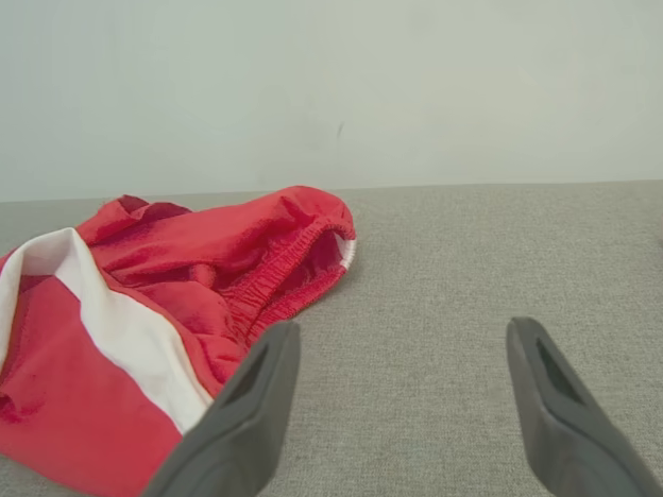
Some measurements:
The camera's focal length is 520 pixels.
the surface at <256, 405> camera distance (inches): 3
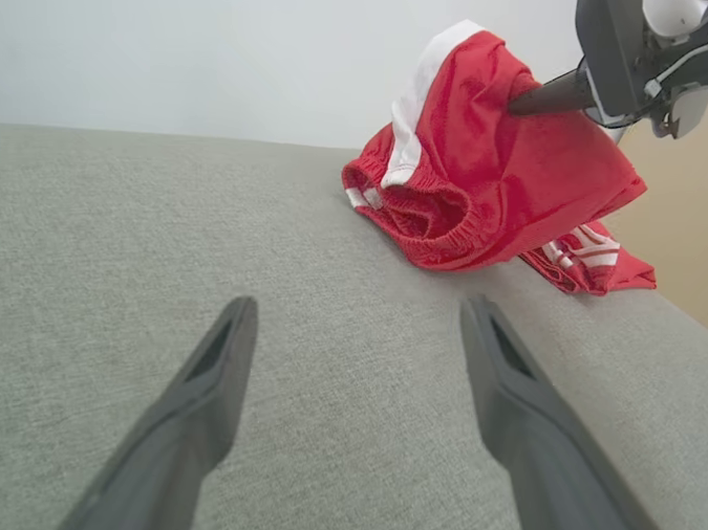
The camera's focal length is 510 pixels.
the surface at <13, 91> camera distance (inches): 20
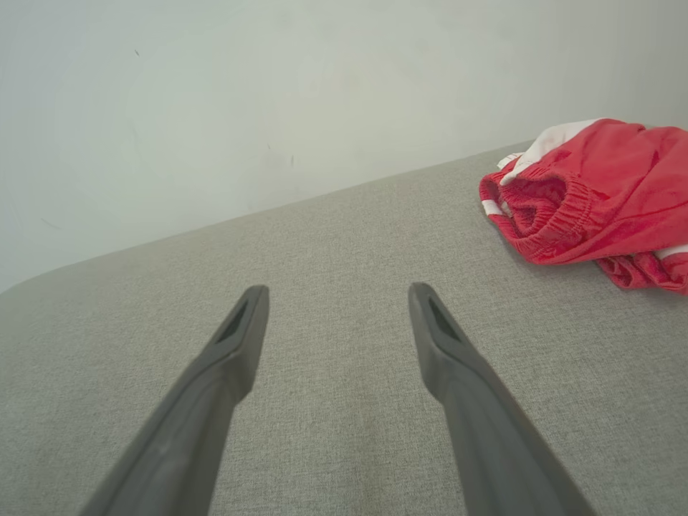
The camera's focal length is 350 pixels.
the surface at <56, 304> camera distance (inches): 16
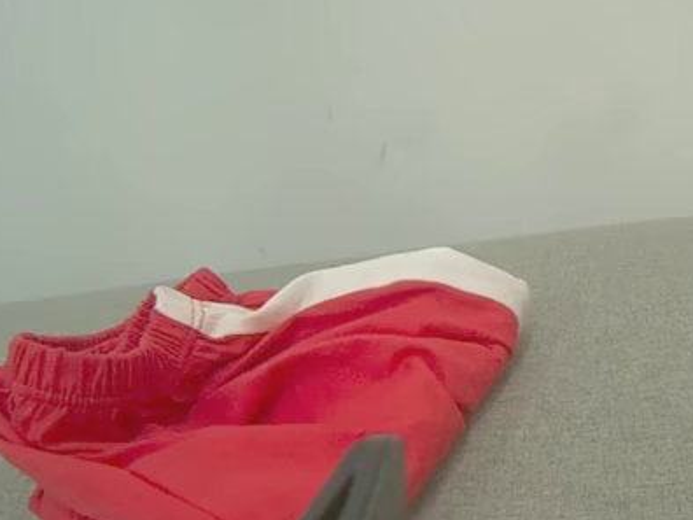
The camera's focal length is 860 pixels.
the surface at <170, 506> camera distance (inches): 10
